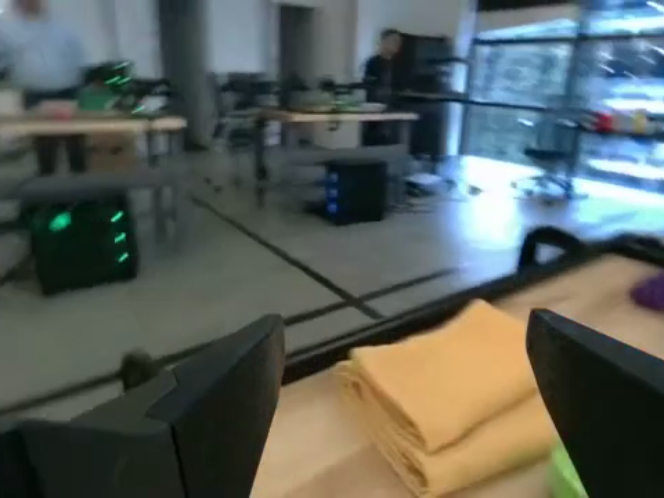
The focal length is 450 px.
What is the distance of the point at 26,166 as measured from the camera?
250.1 centimetres

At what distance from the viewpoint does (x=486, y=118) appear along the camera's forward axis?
4.680m

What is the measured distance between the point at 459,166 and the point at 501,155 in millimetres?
470

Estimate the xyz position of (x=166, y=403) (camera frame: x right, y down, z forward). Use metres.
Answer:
(-0.023, 0.022, 0.064)

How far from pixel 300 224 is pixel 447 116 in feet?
7.124

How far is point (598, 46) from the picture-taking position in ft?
12.380

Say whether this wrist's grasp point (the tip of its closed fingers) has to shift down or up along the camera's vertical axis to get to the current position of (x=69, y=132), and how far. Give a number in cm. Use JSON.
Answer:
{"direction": "up", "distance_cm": 59.9}

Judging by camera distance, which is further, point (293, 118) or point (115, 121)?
point (293, 118)

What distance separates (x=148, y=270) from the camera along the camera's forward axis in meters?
2.679

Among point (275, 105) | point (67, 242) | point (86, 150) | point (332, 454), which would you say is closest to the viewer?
point (332, 454)

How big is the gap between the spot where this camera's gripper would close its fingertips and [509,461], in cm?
24.7

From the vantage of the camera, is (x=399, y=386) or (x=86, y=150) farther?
(x=86, y=150)

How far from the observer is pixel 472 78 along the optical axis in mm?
4728

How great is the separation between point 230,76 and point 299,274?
6.324 feet

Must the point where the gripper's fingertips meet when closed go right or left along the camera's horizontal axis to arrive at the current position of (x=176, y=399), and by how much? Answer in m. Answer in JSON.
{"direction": "left", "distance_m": 0.040}

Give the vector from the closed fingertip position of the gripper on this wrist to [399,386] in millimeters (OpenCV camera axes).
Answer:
(32, 80, 216)

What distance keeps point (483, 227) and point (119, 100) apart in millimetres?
2769

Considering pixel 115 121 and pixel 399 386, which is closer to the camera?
pixel 399 386

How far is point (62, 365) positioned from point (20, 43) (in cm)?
192.9

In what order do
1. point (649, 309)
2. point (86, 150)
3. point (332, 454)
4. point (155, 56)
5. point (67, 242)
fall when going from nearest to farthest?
point (332, 454)
point (649, 309)
point (67, 242)
point (86, 150)
point (155, 56)

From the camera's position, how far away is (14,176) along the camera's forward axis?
2.471 m

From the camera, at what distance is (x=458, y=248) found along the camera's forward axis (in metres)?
3.186

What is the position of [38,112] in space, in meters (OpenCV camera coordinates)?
(-1.573, -0.731, 2.507)

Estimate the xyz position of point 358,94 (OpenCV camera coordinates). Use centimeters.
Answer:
(23.9, -133.3, 387.9)

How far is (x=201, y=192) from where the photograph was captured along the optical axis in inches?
172.48

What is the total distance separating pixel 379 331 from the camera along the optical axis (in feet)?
1.430

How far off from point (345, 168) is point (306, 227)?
565 mm
